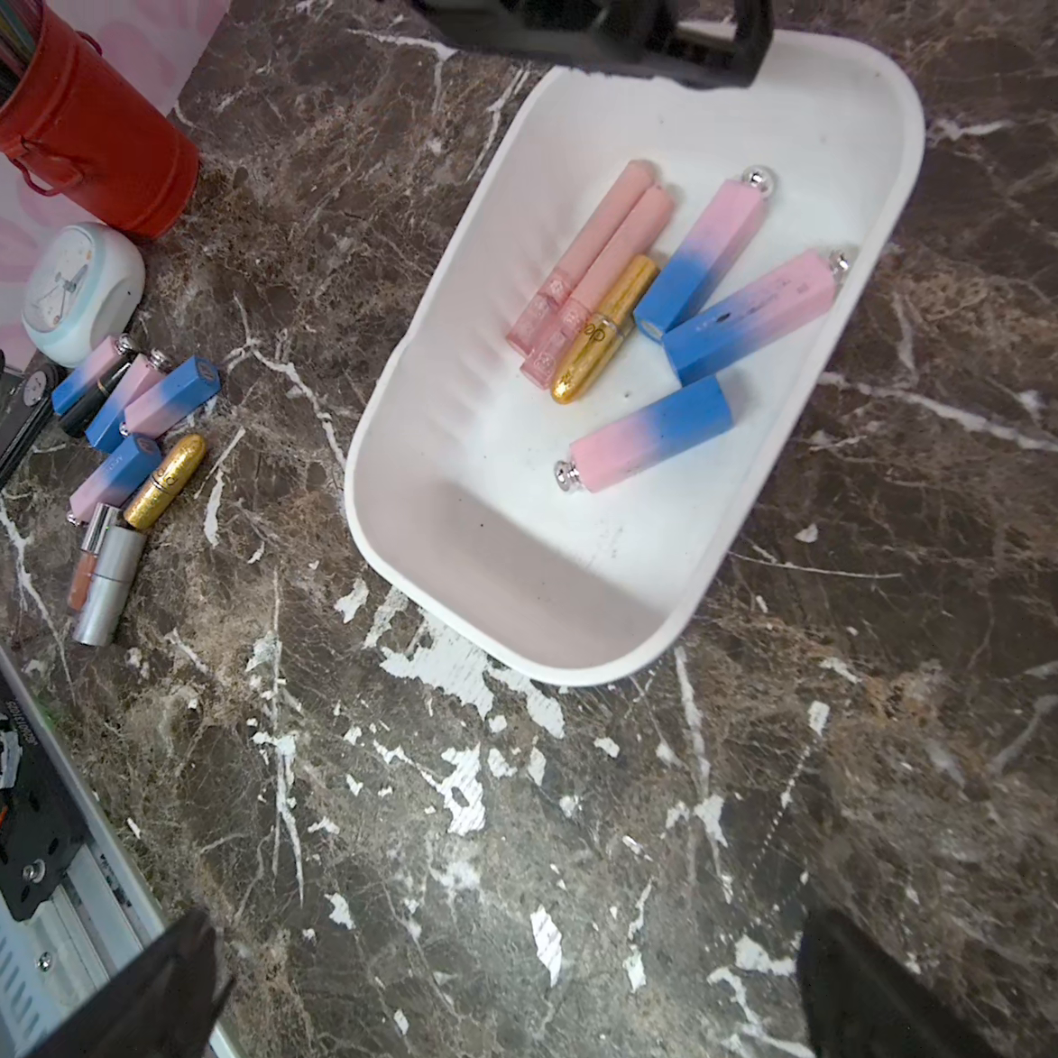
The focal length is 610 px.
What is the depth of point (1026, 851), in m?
0.21
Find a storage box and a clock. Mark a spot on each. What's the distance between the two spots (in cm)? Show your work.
Storage box: at (491, 543), depth ≈ 30.9 cm
Clock: at (82, 289), depth ≈ 44.6 cm
Difference in the image plane ≈ 35.0 cm
Depth difference = 44.6 − 30.9 = 13.7 cm
Total distance = √(difference in the image plane² + depth difference²) = √(35.0² + 13.7²) = 37.6 cm
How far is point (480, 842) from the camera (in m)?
0.28
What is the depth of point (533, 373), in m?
0.30
